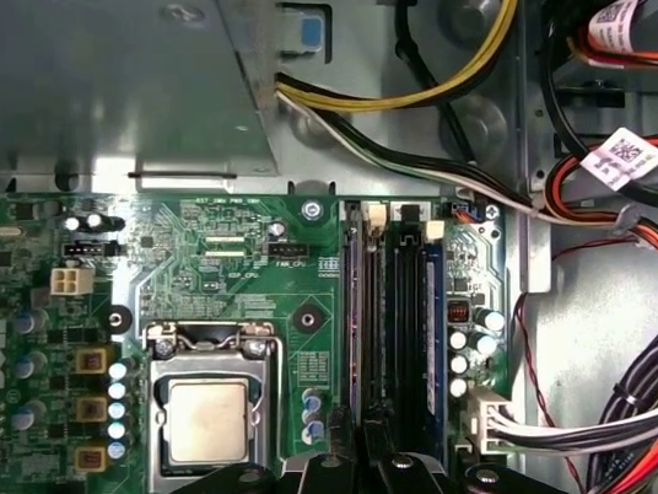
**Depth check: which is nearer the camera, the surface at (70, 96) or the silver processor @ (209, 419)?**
The surface at (70, 96).

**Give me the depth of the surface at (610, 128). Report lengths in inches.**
About 8.1 inches.

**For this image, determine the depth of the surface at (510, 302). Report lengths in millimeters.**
About 205 millimeters.

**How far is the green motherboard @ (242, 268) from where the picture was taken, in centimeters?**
About 19.3 centimeters.

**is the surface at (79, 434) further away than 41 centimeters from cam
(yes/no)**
No.

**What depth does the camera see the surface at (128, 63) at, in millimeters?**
About 83 millimeters.

